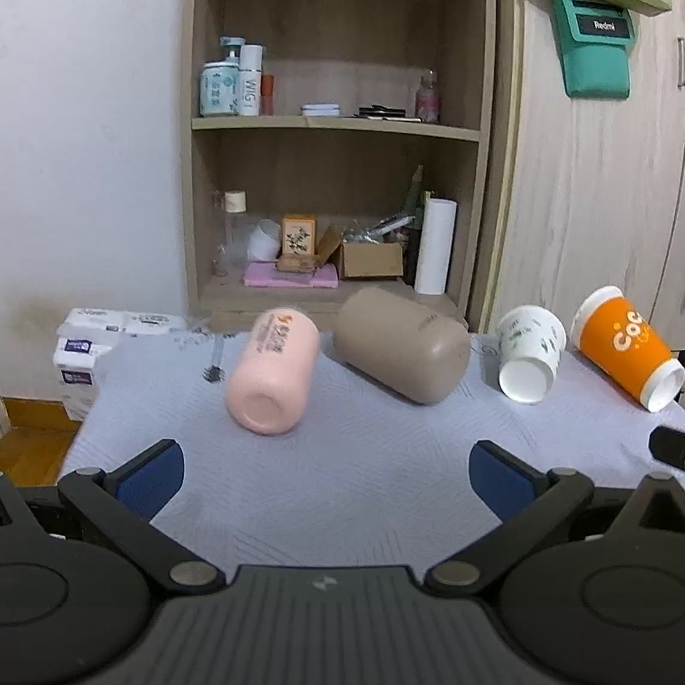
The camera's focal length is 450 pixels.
Query: To slide the orange paper cup at (626, 349) until it touches the pink cup at (273, 370), which way, left or right, must the orange paper cup at (626, 349) be pushed as seen in the image?
Result: Left.
Query: Scanning the image like a line of Arabic text, which would you come to first, the pink cup at (273, 370) or the taupe cup at (402, 343)?
Result: The taupe cup.
Query: If the orange paper cup at (626, 349) tows the taupe cup at (402, 343) behind it, which way is the pair heading in the image, left or right?
Result: Right.
Query: To centre the white leaf-print paper cup at (530, 352) in the next shot, should the wrist yaw left or right?
Result: Right.
Query: If the camera pans steadily, which direction, left or right, makes the white leaf-print paper cup at (530, 352) drop out of view soonest?
Result: Left.
